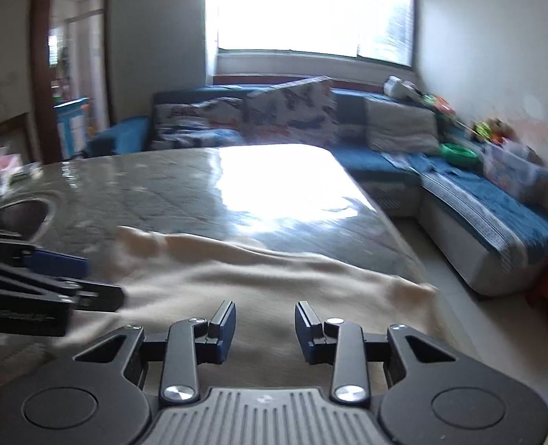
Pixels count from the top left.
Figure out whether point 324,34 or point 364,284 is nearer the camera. point 364,284
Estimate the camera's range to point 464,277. approximately 1.206m
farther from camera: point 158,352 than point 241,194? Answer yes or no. no
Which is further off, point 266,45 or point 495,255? point 266,45
